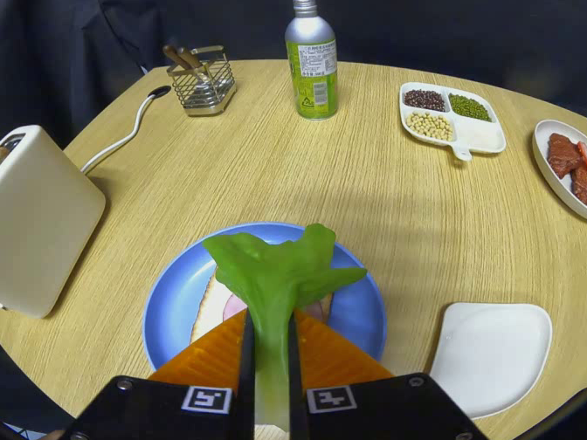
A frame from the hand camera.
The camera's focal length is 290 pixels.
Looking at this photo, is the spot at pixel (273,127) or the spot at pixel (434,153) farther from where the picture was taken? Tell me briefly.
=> I'd go with the spot at pixel (273,127).
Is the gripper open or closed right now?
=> It is closed around the green leafy item.
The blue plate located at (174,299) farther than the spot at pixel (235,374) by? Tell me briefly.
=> About 156 mm.
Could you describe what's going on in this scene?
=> A gripper is holding a piece of green, leafy-looking food over a blue plate with other food on it. Around it on a wooden table are a green and silver bottle, a small wire basket, a white divided dish of beans or grains, an empty white plate and a white appliance at the left. A white dish with reddish-brown food is partly visible at the right edge.
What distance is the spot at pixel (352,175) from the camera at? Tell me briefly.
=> It's roughly 321 mm from the lens.
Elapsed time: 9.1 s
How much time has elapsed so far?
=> 9.1 seconds have elapsed.
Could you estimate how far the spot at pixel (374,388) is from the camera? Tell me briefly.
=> Somewhere near 72 mm.
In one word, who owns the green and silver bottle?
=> Unknown
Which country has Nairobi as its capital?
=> Kenya
